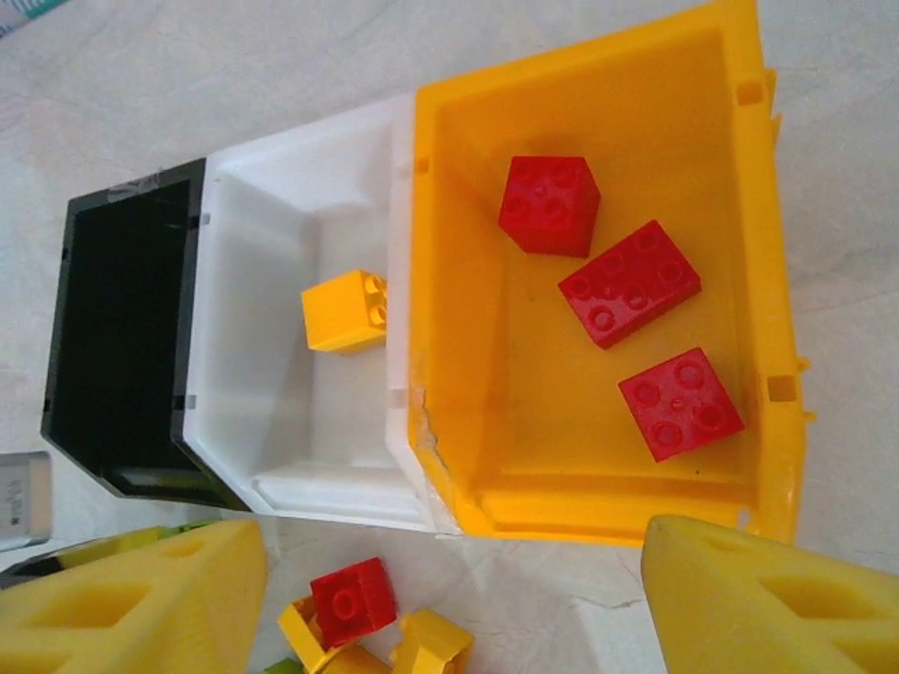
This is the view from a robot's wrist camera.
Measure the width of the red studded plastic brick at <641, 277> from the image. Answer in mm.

48

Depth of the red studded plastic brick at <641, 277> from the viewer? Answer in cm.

22.6

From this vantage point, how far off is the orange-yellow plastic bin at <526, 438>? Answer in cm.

25.7

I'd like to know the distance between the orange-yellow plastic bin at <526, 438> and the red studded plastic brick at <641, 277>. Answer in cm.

8.9

